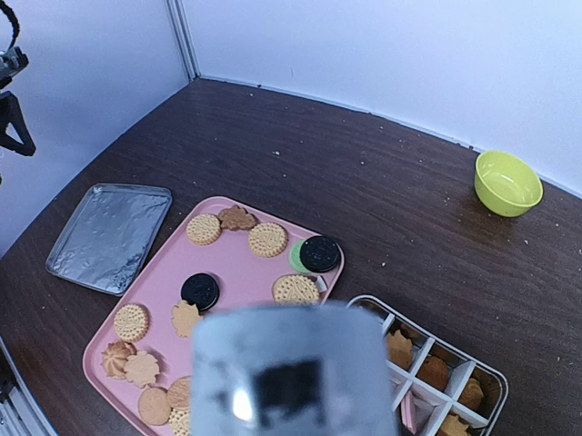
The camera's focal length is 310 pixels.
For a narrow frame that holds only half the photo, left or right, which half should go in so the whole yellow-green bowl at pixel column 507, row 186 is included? right
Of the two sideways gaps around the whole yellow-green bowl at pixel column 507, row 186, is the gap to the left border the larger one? yes
